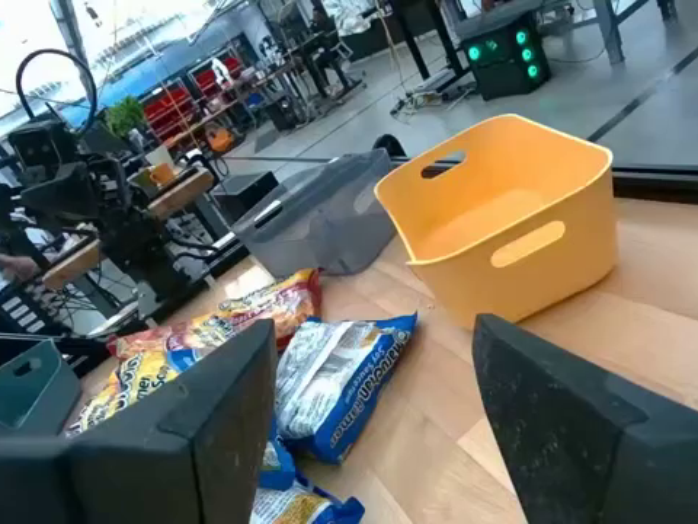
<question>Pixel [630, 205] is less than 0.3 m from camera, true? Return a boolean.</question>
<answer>False</answer>
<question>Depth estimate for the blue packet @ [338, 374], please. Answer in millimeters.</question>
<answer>It's roughly 319 mm from the lens.</answer>
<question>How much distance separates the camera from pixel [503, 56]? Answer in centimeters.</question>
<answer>307.3 cm from the camera.</answer>
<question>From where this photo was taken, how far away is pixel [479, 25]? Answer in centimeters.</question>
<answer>The depth is 315.9 cm.</answer>
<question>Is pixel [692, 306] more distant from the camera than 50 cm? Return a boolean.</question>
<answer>False</answer>
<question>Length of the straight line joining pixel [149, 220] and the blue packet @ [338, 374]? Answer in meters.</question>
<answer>I'd say 0.481 m.</answer>
